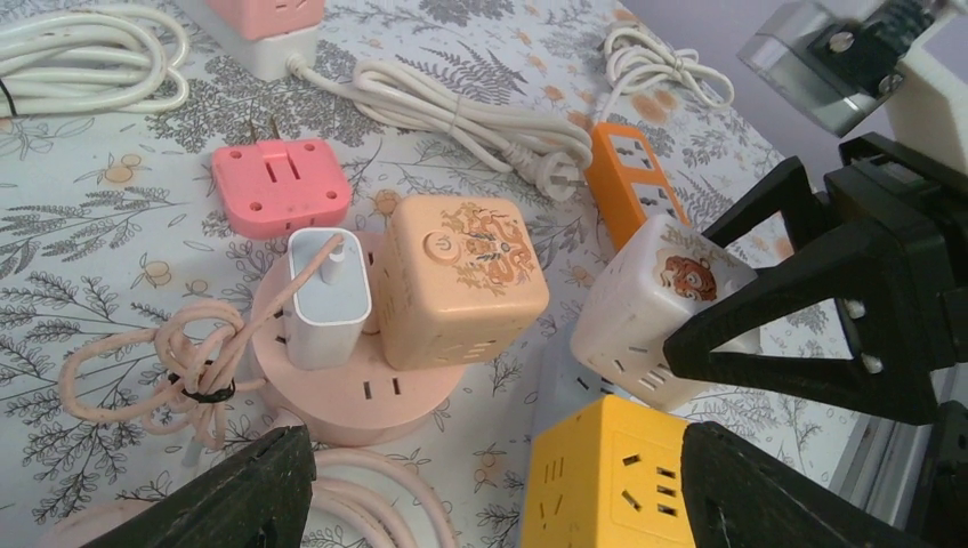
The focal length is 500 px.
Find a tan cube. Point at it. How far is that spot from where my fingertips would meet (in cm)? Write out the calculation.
Where the fingertips would meet: pixel (495, 451), depth ≈ 9.5 cm
Tan cube: pixel (461, 288), depth ≈ 18.4 cm
Forward = object depth - fingertip depth = 18.4 - 9.5 = 8.9 cm
Right of the fingertips ≈ -1.1 cm
Down from the fingertips ≈ -2.9 cm
Straight-line distance = sqrt(forward^2 + right^2 + down^2) = sqrt(8.9^2 + (-1.1)^2 + (-2.9)^2) = 9.4 cm
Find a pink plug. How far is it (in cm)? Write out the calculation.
Location: (280, 179)
Edge pixels: (222, 197), (345, 177)
Apparent span = sqrt((345 - 222)^2 + (197 - 177)^2) = 125 px
Real span ≈ 6.5 cm
Distance from the camera = focal length * real span / apparent span = 500 * 6.5 / 125 = 26.0 cm
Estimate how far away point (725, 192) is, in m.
0.467
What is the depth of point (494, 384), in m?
0.268
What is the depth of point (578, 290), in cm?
32.7
